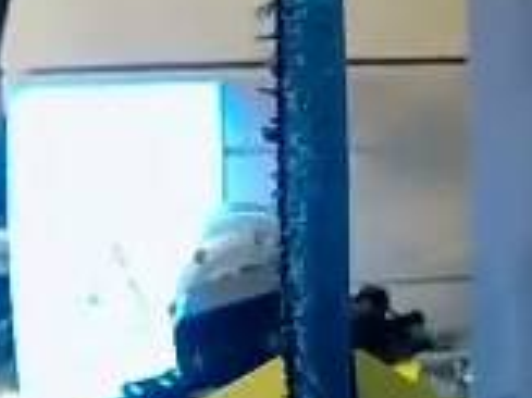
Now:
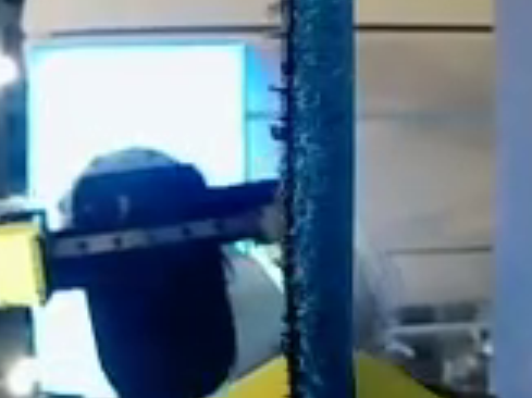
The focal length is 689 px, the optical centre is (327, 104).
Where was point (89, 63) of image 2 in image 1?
[67, 100]
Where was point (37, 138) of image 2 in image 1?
[16, 174]
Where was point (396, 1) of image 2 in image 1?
[372, 37]
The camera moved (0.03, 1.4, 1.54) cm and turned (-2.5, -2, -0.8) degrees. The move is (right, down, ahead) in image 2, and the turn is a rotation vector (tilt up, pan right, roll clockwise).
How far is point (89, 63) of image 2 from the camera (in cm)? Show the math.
Match in image 1: (67, 100)
Lens distortion: too large to triangulate
Estimated depth ≈ 189.8 cm
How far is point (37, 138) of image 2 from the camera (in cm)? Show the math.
Match in image 1: (16, 174)
Lens distortion: too large to triangulate
Estimated depth ≈ 187.8 cm
